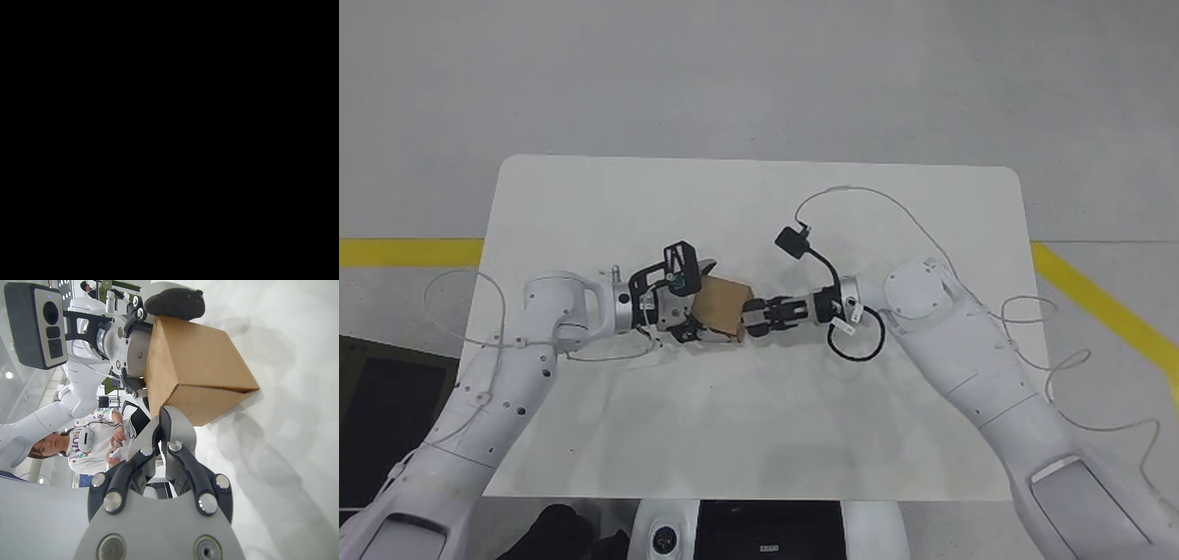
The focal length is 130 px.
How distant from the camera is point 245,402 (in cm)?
12.2

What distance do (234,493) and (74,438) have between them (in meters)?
0.96

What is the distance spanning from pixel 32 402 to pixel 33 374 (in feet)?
3.27

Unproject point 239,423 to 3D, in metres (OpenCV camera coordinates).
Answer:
(0.075, 0.011, 0.130)

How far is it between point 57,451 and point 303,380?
107.5cm

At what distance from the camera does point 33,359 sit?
0.332 ft

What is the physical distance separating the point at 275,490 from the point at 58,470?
5432 mm

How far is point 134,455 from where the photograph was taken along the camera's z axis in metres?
0.08

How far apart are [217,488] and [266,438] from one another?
0.243 ft

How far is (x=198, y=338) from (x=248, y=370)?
5.5 cm

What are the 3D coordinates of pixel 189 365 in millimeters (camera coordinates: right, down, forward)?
(17, -37, 98)

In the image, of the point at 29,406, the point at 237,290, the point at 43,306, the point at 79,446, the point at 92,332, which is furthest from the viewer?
the point at 29,406

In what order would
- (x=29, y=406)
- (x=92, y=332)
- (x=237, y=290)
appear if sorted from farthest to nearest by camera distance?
(x=29, y=406) → (x=92, y=332) → (x=237, y=290)

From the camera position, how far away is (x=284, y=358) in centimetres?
8.8

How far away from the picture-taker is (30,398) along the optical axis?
13.300 ft

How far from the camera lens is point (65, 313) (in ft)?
0.43

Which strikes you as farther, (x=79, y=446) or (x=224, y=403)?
(x=79, y=446)

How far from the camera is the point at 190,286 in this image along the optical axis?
192mm

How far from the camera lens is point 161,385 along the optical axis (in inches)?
4.55

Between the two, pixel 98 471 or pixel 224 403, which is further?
pixel 98 471

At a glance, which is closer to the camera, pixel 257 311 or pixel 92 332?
pixel 257 311

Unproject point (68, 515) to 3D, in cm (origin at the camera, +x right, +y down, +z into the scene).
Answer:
(-27.0, 28.2, 31.0)

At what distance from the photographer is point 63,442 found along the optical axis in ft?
2.54
